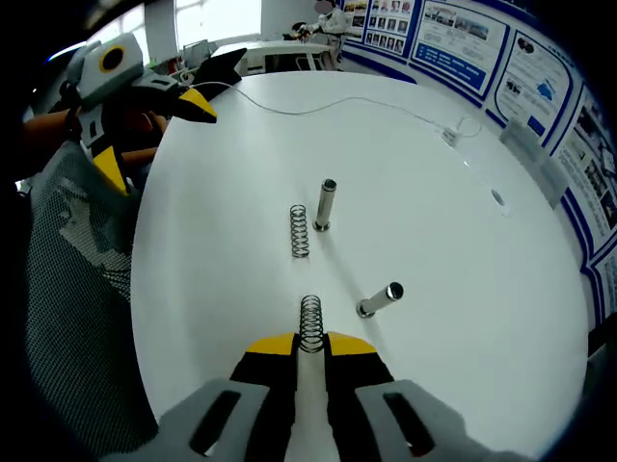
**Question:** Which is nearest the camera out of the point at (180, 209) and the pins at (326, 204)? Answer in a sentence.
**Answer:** In the depth comparison of the point at (180, 209) and the pins at (326, 204), the closer one is the pins at (326, 204).

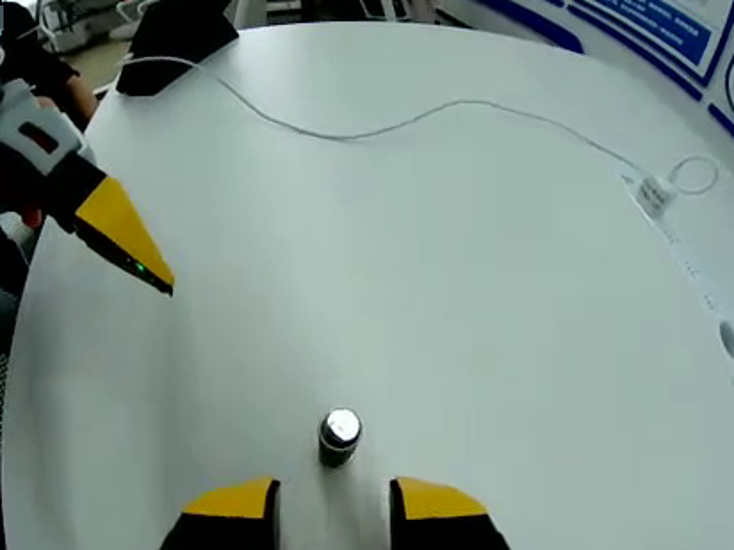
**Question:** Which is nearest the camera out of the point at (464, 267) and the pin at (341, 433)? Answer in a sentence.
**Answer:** In the depth comparison of the point at (464, 267) and the pin at (341, 433), the closer one is the pin at (341, 433).

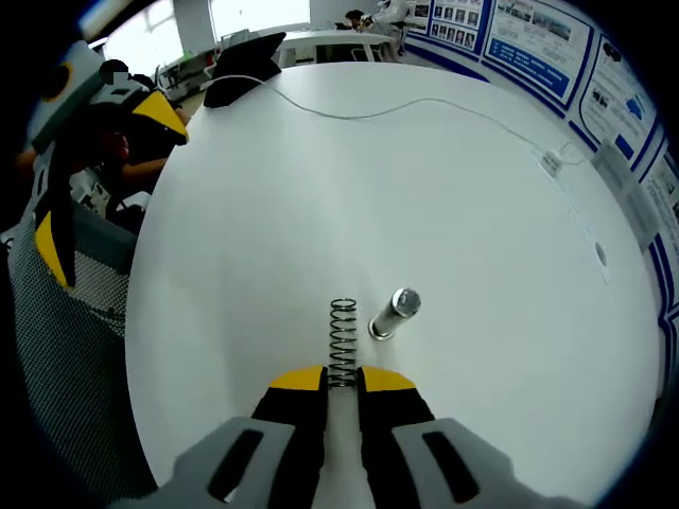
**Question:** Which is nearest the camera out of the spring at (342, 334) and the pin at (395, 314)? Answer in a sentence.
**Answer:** In the depth comparison of the spring at (342, 334) and the pin at (395, 314), the closer one is the pin.

